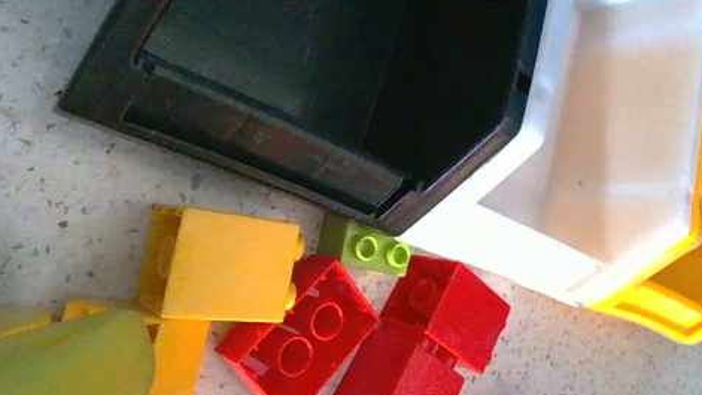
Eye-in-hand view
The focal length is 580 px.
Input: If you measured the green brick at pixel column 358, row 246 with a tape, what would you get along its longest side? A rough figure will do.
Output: I make the green brick at pixel column 358, row 246 about 4 cm.
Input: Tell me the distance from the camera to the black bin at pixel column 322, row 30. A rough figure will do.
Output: I'd estimate 23 cm.
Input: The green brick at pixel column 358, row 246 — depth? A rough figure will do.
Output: Roughly 21 cm from the viewpoint.
